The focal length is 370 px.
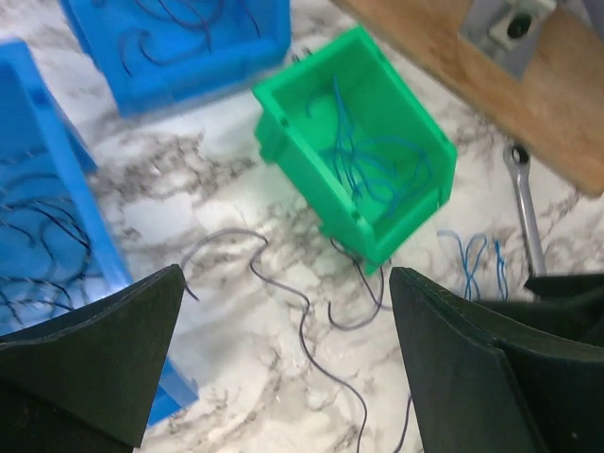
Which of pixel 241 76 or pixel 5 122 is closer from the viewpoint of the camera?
pixel 5 122

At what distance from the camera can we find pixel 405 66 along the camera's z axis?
0.420m

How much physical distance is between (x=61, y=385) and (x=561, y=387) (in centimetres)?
8.8

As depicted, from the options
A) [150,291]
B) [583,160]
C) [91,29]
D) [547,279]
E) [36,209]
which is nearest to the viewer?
[150,291]

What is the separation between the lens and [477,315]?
0.304 feet

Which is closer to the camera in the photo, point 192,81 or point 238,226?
point 192,81

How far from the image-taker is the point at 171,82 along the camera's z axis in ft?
0.931

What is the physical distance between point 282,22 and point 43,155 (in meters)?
0.220

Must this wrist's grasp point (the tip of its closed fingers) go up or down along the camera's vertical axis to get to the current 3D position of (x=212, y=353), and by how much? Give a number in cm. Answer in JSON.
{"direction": "down", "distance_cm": 8.5}

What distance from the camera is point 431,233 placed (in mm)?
394

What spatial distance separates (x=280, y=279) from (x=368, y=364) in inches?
4.60

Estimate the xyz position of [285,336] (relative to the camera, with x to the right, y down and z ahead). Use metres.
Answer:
(-0.017, 0.094, 0.331)

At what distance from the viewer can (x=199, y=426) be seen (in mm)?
299

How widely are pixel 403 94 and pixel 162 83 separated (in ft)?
0.642

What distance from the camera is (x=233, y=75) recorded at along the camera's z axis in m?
0.322

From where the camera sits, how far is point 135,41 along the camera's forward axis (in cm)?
33.0

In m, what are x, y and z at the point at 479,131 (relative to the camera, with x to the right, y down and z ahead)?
(0.209, -0.118, 0.437)

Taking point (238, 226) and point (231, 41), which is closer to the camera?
point (238, 226)

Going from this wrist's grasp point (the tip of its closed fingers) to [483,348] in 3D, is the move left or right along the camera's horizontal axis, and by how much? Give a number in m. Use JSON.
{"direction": "right", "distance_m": 0.043}

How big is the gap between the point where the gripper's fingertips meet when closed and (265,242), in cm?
19.3

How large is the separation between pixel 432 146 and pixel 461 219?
0.388 feet

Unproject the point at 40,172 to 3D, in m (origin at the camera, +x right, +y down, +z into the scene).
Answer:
(-0.209, -0.047, 0.289)

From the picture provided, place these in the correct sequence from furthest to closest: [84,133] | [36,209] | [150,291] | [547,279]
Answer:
[547,279], [84,133], [36,209], [150,291]

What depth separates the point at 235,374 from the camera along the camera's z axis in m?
0.313

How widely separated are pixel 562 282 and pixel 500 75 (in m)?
0.261

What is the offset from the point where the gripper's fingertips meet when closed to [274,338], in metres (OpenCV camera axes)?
(-0.021, 0.077, 0.179)

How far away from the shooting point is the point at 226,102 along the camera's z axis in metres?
0.350
